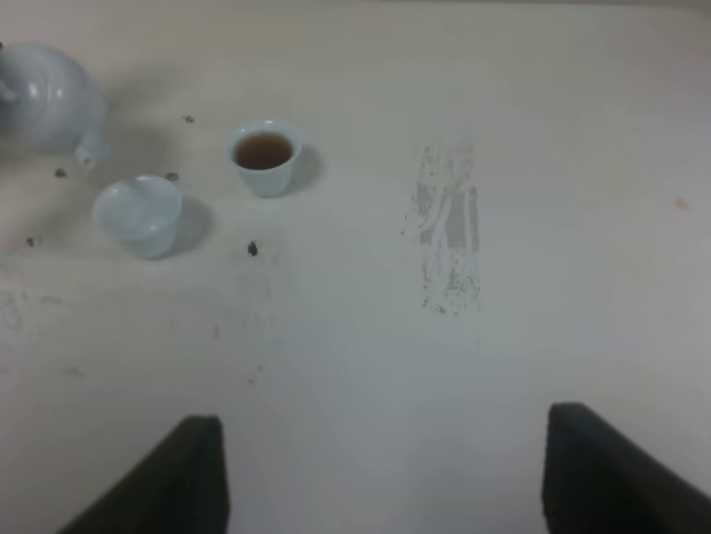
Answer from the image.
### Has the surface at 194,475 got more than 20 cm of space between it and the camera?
no

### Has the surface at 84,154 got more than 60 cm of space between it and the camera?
no

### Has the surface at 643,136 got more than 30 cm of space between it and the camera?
yes

